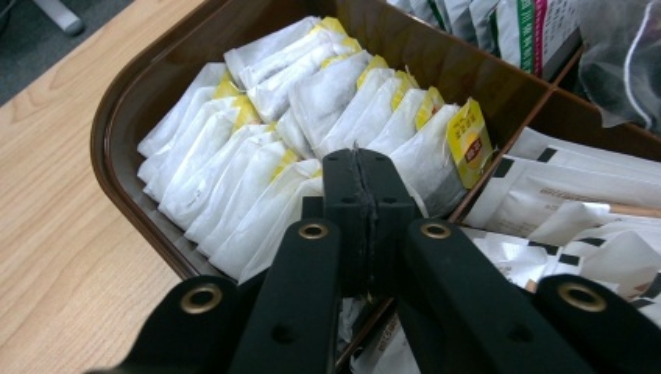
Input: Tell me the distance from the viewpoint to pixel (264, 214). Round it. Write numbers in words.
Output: Five inches
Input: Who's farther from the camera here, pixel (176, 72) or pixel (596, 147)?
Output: Pixel (176, 72)
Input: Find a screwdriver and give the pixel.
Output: Screwdriver not visible
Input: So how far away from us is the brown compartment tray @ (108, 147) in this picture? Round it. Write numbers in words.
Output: Five inches
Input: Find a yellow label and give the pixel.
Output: (468, 144)
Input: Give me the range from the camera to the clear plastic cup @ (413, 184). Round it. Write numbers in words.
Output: Not found
